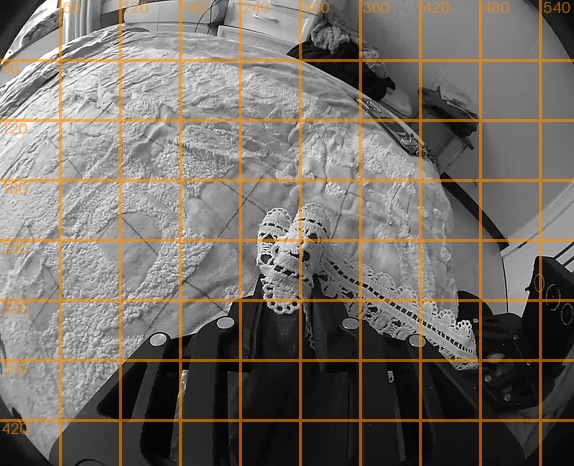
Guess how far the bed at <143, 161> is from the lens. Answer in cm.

16.0

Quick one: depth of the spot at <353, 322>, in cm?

7.7

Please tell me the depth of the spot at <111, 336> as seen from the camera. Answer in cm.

9.3

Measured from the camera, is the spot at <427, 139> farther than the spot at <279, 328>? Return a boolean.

true

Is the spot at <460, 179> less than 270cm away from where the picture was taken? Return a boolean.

true

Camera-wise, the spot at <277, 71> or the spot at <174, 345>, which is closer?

spot at <174, 345>

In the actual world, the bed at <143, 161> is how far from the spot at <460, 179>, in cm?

175.9

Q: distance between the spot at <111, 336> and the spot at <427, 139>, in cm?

148.9

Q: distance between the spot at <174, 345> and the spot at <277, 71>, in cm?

40.2

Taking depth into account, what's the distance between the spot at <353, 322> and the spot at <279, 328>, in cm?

3.4

